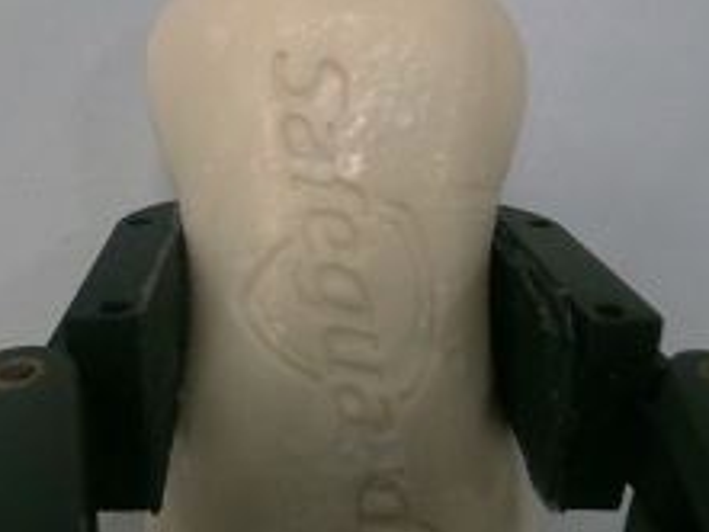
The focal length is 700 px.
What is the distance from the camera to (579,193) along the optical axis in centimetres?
11.8

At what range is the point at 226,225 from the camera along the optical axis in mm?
85

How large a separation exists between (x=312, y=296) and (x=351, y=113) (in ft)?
0.074

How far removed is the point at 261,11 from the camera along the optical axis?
0.086 meters

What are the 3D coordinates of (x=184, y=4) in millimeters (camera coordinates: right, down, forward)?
(-23, -35, 91)

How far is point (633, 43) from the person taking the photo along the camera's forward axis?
12.0 centimetres

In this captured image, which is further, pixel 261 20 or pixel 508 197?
pixel 508 197

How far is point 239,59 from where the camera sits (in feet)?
0.280

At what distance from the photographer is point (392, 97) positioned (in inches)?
3.35

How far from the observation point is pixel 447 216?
3.43 inches

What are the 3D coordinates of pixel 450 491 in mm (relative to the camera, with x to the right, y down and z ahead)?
(11, 27, 85)

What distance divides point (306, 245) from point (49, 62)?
57mm

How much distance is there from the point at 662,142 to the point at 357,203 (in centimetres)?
6.3

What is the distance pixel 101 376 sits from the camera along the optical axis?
0.239 feet

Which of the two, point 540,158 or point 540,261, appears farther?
point 540,158

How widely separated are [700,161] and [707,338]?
0.029 m

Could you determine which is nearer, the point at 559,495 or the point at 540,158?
the point at 559,495

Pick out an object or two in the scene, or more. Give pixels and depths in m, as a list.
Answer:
- cream soap bar (348, 290): 0.083 m
